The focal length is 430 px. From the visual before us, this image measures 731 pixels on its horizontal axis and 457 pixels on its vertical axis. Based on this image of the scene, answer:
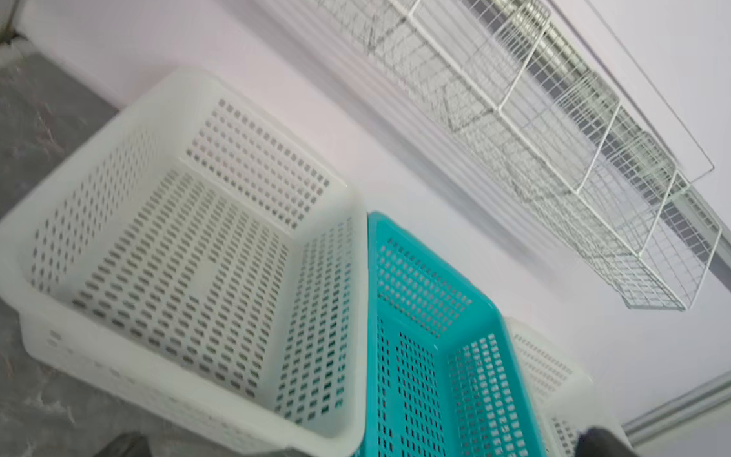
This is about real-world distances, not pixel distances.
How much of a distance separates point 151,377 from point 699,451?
0.962m

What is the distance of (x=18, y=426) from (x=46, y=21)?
42.8 centimetres

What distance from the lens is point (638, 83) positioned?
53.5 cm

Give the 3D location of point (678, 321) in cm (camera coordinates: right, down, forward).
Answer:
(52.5, 14.4, 75.6)

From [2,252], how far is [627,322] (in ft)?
2.752

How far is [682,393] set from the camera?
85.6 cm

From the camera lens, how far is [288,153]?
53.8cm

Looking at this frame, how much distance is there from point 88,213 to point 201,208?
16.8 centimetres

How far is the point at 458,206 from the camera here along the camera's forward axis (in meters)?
0.630

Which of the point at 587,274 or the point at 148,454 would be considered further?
the point at 587,274

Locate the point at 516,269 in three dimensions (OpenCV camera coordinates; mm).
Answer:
(237, 59, 695)

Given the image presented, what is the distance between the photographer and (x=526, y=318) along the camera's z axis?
752 mm

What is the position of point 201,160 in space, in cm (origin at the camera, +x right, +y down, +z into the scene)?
(-20.0, -7.8, 52.2)

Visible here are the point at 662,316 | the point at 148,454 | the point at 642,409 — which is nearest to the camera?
the point at 148,454

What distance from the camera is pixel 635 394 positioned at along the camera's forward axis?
2.815 ft

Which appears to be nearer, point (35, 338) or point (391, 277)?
point (35, 338)

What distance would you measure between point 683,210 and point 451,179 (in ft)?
1.034

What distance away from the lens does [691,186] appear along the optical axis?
0.575m

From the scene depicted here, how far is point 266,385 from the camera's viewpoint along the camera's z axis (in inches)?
16.28

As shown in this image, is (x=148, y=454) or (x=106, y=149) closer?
(x=148, y=454)

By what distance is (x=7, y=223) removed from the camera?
9.28 inches

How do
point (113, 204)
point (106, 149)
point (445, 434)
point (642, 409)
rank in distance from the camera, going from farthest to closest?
point (642, 409)
point (445, 434)
point (113, 204)
point (106, 149)

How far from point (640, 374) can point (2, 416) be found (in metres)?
0.930
